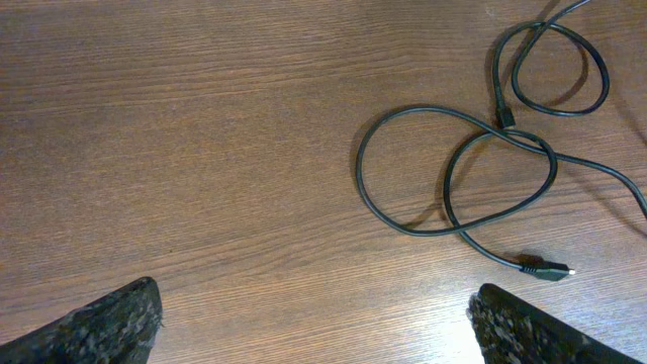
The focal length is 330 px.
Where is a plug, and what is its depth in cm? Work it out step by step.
Pixel: (549, 271)
Edge pixels: (522, 262), (566, 275)
Size in pixels = √((566 - 522)² + (275 - 262)²) = 46 px
Real size ≈ 4.4 cm
Depth = focal length × real size / size in pixels = 330 × 4.4 / 46 = 31.6 cm
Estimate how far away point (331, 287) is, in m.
0.303
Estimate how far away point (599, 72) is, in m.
0.357
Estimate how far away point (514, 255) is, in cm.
32.5
